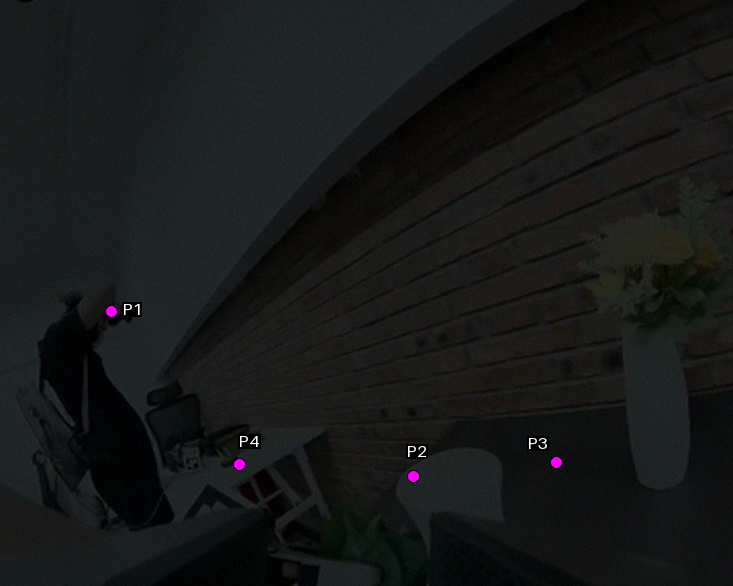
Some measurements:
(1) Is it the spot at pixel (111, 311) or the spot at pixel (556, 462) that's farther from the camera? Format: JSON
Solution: {"result": "spot at pixel (111, 311)"}
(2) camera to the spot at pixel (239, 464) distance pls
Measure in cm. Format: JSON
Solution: {"result_cm": 96.8}
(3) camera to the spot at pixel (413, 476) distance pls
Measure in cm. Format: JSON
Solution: {"result_cm": 15.9}
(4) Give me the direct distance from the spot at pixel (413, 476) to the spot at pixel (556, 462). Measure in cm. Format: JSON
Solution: {"result_cm": 39.0}
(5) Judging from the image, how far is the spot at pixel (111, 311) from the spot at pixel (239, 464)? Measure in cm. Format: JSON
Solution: {"result_cm": 79.3}
